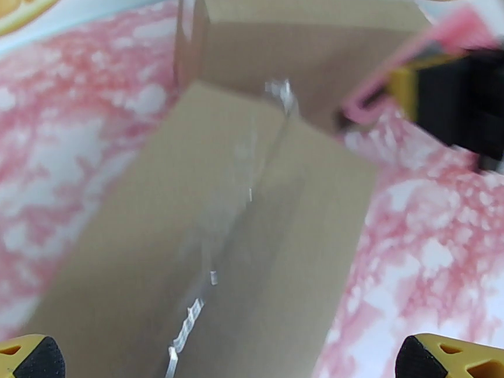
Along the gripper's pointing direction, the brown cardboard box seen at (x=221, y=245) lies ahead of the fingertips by 93 millimeters.
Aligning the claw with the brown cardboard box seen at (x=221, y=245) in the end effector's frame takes 6 millimeters right and 38 millimeters down.
